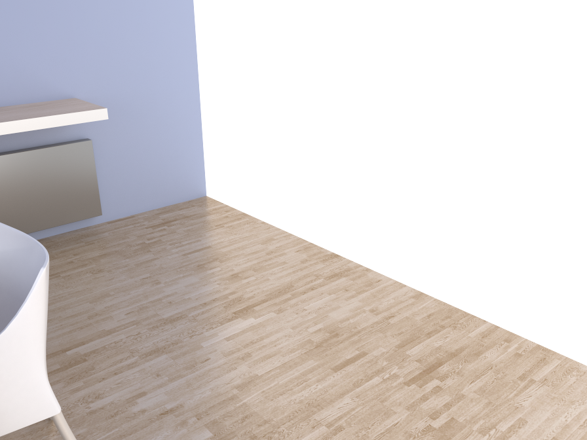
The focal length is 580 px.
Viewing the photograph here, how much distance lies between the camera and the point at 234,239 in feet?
11.9

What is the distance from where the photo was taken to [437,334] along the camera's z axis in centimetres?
260

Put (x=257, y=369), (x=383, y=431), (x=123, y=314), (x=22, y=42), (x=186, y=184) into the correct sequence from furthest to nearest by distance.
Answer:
(x=186, y=184), (x=22, y=42), (x=123, y=314), (x=257, y=369), (x=383, y=431)

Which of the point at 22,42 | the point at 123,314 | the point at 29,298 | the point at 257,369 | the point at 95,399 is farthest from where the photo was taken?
the point at 22,42

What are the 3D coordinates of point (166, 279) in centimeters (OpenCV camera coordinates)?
(-68, 32, 312)

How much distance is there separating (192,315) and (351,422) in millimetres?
1011

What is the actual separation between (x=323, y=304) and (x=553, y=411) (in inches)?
44.2

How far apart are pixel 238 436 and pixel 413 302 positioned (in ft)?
3.97

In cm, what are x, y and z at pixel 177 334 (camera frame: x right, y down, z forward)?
(-52, 52, 262)

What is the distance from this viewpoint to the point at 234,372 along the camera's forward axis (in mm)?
2347

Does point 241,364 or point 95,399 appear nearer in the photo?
point 95,399

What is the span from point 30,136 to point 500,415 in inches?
115

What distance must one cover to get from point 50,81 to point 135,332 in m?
1.71

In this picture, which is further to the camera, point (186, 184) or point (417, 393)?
point (186, 184)

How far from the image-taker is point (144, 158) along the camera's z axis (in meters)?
3.97

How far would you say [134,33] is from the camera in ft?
12.1

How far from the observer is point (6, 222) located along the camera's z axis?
3.41 meters

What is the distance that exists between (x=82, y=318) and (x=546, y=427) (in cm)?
203

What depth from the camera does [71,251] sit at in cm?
347

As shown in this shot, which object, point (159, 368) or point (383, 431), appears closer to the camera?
point (383, 431)

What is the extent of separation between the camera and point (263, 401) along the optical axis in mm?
2186

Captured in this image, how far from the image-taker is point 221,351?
249 centimetres

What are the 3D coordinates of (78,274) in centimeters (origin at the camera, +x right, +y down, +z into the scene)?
(-118, 30, 318)
